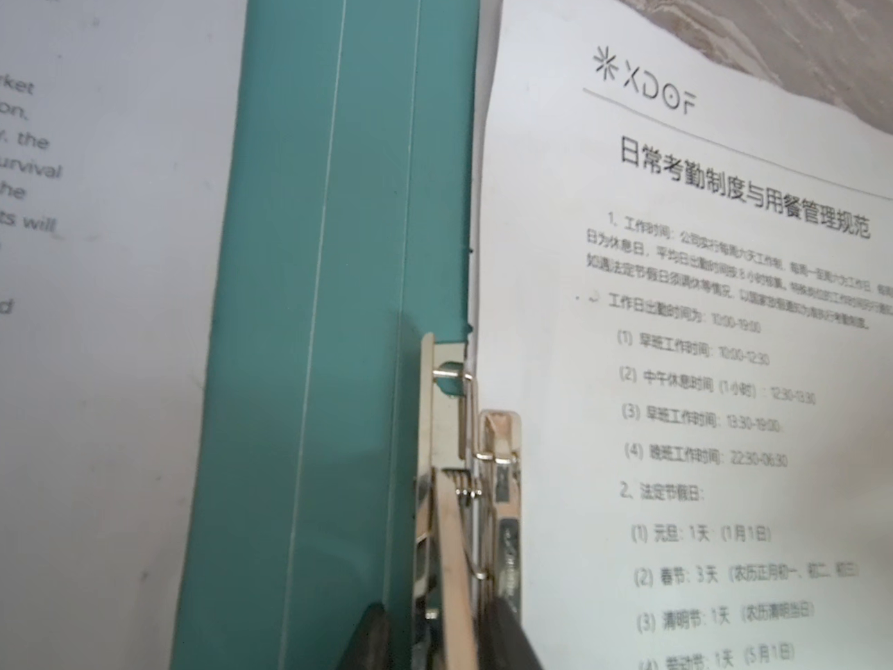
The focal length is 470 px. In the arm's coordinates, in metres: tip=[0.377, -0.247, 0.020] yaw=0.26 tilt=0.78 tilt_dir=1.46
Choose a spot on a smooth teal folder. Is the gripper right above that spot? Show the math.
Smooth teal folder: pixel (359, 220)
Going straight down, the gripper lands at: (432, 629)
Gap right in the image ≈ -0.015 m
Gap up in the image ≈ 0.086 m
Image right, in the arm's axes = (cos(yaw), sin(yaw)) = (cos(0.26), sin(0.26)) = (0.966, 0.257)
Image up, in the arm's axes = (-sin(yaw), cos(yaw)) = (-0.257, 0.966)
Move = gap right · image right + gap up · image up = -0.015 · (0.966, 0.257) + 0.086 · (-0.257, 0.966) = (-0.037, 0.079) m
New position = tip + move = (0.377, -0.247) + (-0.037, 0.079) = (0.340, -0.168) m
Distance to move = √((-0.037)² + 0.079²) = 0.087 m
Lined up (within 0.02 m)? 0.087 ≥ 0.02, so no
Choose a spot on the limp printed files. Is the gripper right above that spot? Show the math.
Limp printed files: pixel (756, 437)
Going straight down, the gripper lands at: (432, 629)
Gap right in the image ≈ 0.107 m
Gap up in the image ≈ 0.039 m
Image right, in the arm's axes = (cos(yaw), sin(yaw)) = (cos(0.26), sin(0.26)) = (0.966, 0.257)
Image up, in the arm's axes = (-sin(yaw), cos(yaw)) = (-0.257, 0.966)
Move = gap right · image right + gap up · image up = 0.107 · (0.966, 0.257) + 0.039 · (-0.257, 0.966) = (0.093, 0.065) m
New position = tip + move = (0.377, -0.247) + (0.093, 0.065) = (0.470, -0.182) m
Distance to move = √(0.093² + 0.065²) = 0.113 m
Lined up (within 0.02 m)? 0.113 ≥ 0.02, so no
